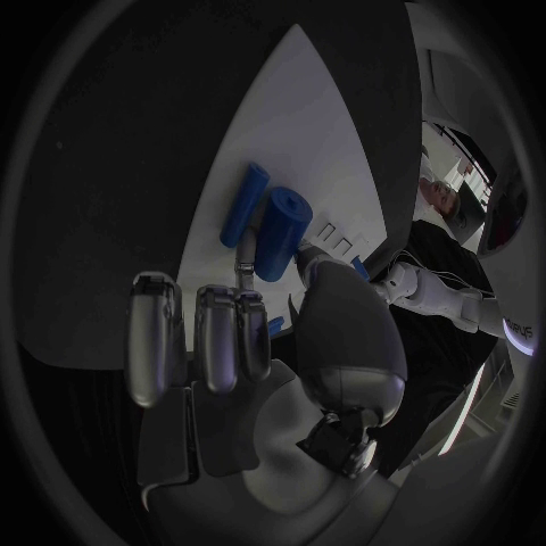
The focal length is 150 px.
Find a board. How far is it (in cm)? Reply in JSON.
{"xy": [307, 126], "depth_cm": 8.4}
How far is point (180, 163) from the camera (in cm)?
7.3
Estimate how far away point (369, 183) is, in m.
0.15
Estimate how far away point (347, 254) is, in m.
0.24
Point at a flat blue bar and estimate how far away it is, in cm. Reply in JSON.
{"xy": [241, 204], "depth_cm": 9.6}
